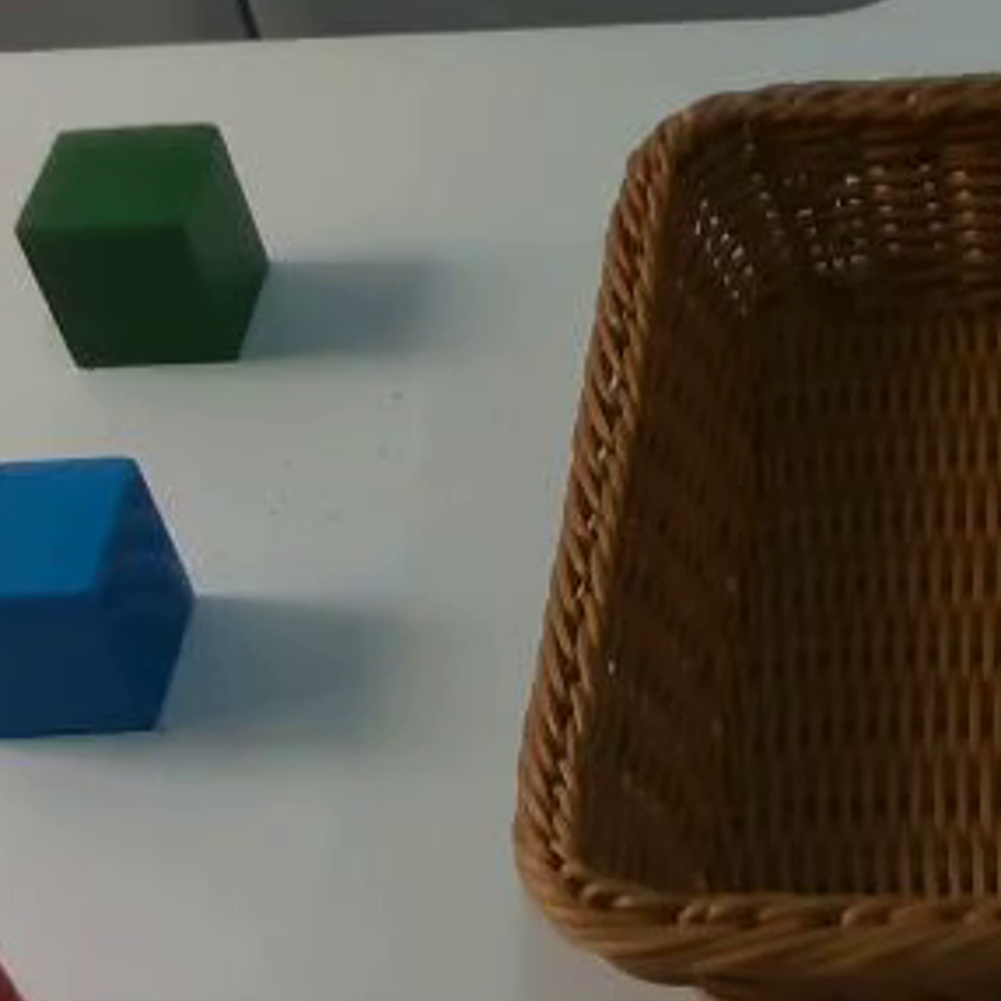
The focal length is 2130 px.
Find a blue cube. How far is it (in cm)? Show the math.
Position in the image: (36, 596)
Edge pixels: (33, 465), (47, 737)
Span in the image = √((47 − 33)² + (737 − 465)²) = 272 px
Actual span ≈ 6.8 cm
Depth = focal length × actual span / span in the image = 2130 × 6.8 / 272 = 53.2 cm
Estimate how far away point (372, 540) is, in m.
0.58
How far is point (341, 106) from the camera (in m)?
0.73
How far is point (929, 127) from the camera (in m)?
0.59
